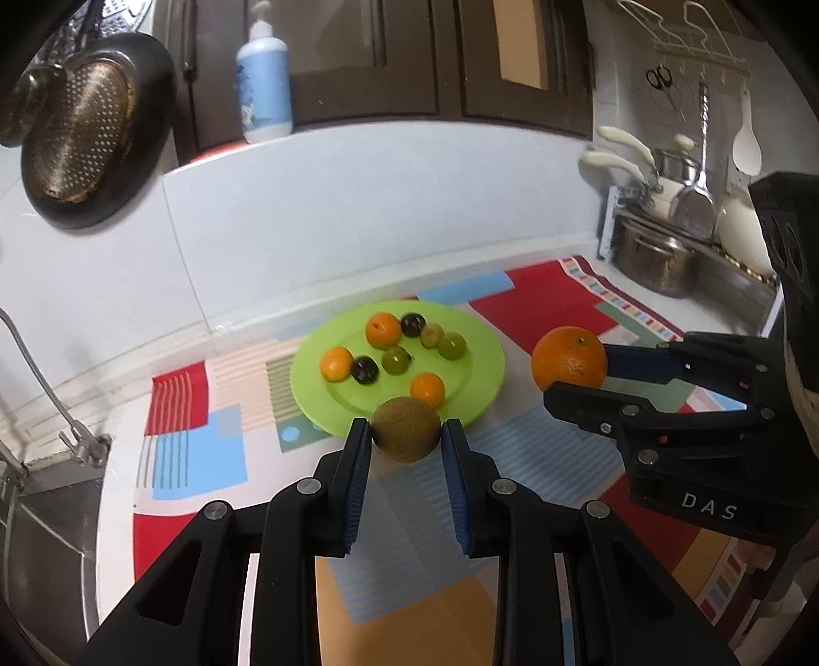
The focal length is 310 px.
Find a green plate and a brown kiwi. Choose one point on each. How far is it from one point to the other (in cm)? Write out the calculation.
Green plate: at (473, 378), depth ≈ 29.8 cm
Brown kiwi: at (405, 426), depth ≈ 11.5 cm
Offset in the image plane ≈ 6.6 cm
Depth offset = 29.8 - 11.5 = 18.3 cm
Total distance = sqrt(offset in the image plane^2 + depth offset^2) = sqrt(6.6^2 + 18.3^2) = 19.5 cm
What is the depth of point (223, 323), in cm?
34.6
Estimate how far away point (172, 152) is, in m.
0.240
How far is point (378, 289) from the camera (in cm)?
40.1
